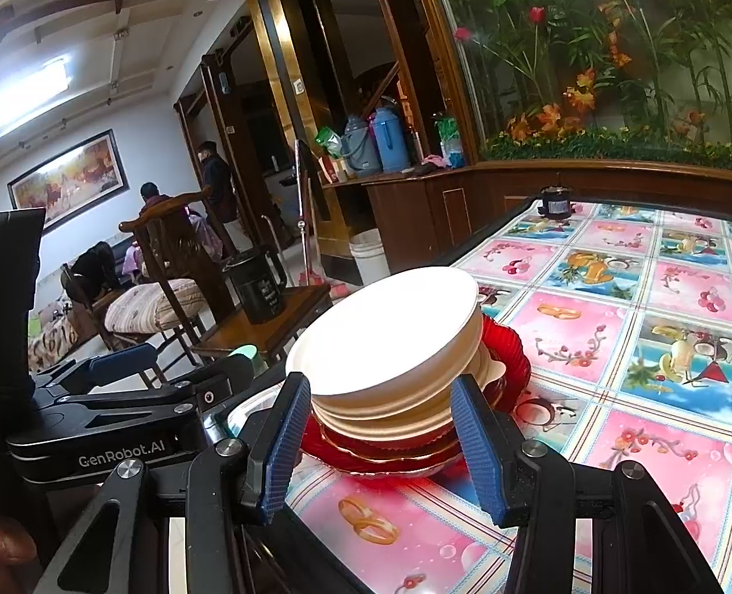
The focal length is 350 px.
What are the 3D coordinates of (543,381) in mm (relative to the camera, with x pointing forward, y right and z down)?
(276, 156, 75)

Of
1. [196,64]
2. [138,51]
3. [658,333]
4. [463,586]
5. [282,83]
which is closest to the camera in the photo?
[463,586]

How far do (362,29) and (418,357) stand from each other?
467.2 centimetres

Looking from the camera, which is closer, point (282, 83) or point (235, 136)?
point (282, 83)

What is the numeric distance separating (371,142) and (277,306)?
1116 mm

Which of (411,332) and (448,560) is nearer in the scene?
(448,560)

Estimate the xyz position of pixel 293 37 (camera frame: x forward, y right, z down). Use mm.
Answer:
(1780, -488, -1678)

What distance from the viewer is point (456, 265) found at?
1.761 ft

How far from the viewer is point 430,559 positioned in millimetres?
166

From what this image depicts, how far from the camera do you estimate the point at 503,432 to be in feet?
0.277

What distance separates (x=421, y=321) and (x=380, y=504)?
0.437 feet

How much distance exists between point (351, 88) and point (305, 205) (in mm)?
882

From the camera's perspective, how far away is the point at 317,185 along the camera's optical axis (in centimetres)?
230.5

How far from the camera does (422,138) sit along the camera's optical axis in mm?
1611

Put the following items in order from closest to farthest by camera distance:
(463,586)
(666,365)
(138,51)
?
(463,586) → (666,365) → (138,51)

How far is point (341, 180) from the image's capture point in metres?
2.013

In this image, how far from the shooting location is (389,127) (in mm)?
1661

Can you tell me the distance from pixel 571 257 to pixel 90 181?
208.95 inches

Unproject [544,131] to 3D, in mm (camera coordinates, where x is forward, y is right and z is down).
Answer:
(1198, 734, -691)

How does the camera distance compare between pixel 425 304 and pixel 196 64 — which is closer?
pixel 425 304

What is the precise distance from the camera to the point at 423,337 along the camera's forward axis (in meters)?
0.212

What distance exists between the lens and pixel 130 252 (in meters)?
2.909

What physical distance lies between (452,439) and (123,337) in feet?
6.206
